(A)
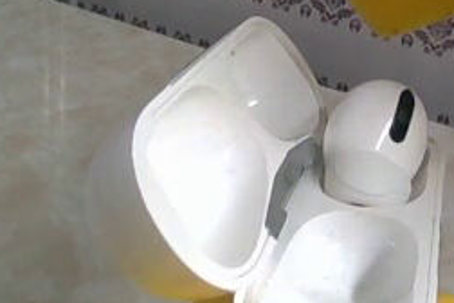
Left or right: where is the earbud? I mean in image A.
right
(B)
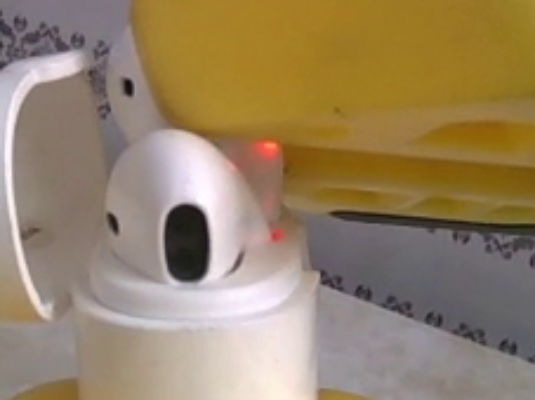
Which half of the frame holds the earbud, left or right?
left
